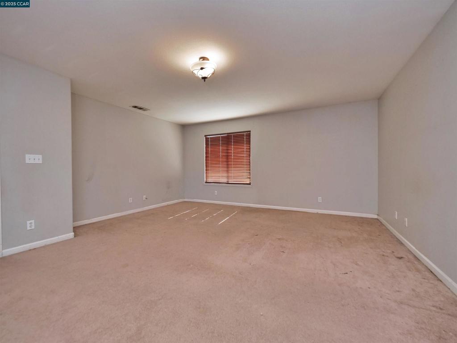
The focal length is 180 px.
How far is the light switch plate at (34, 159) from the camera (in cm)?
250.6
